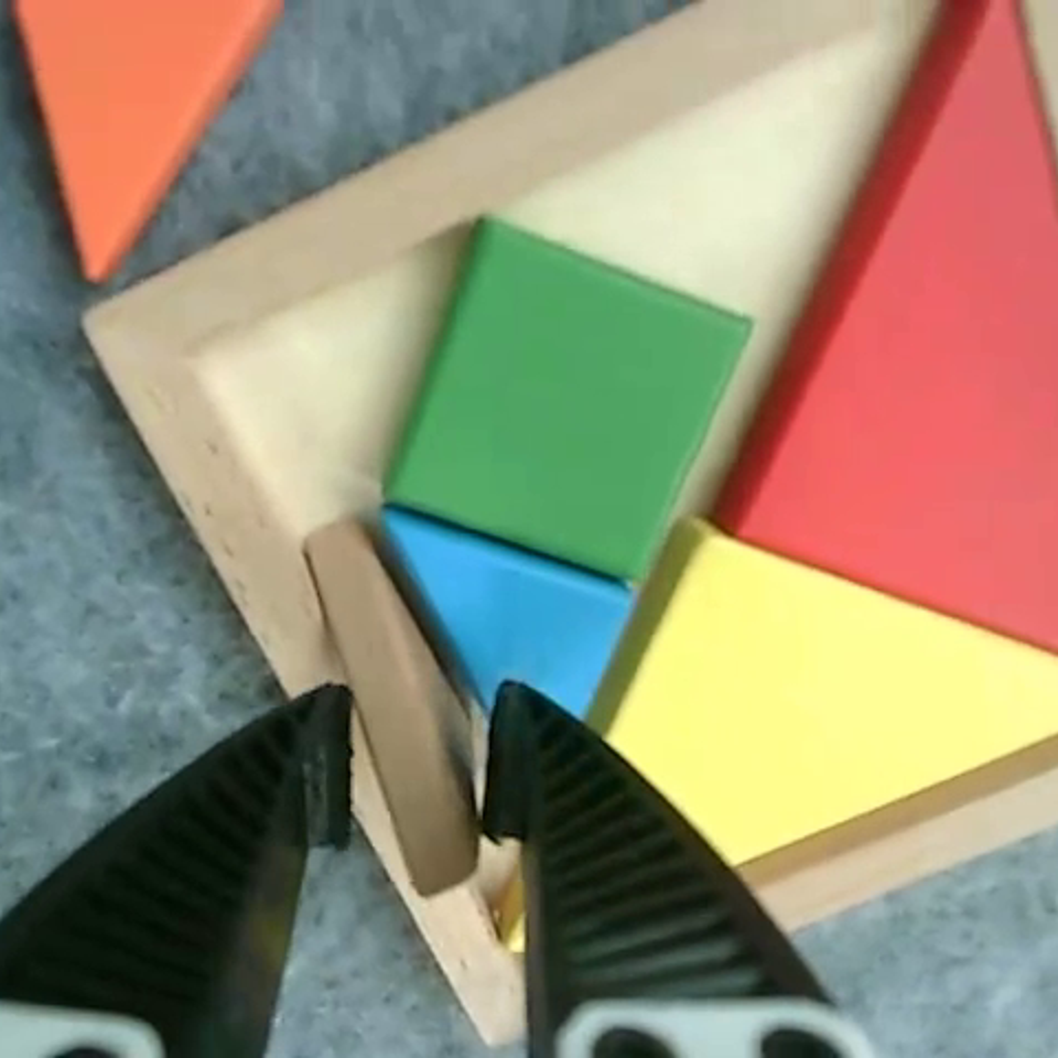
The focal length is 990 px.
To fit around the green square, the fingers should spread 3.5 cm.
